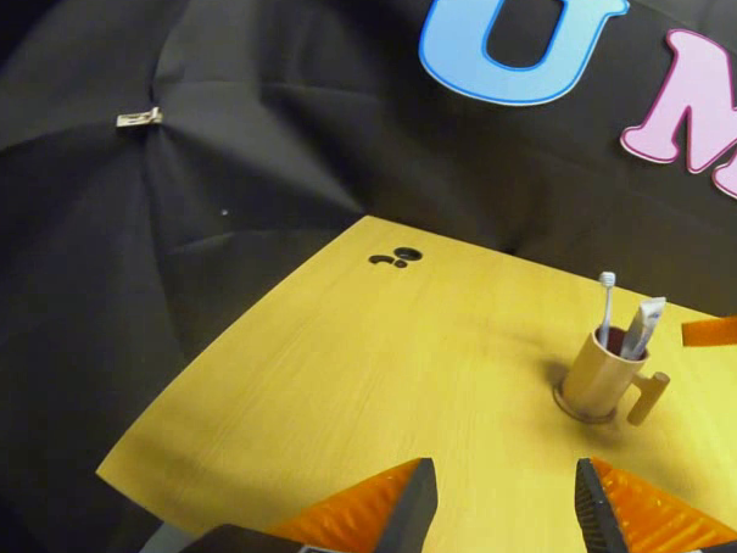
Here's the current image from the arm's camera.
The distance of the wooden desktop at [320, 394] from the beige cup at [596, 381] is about 31.2cm.
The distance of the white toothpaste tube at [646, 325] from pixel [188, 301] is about 79.8cm.
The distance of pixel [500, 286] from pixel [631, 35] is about 58.4cm.
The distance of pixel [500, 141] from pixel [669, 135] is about 31.8cm.
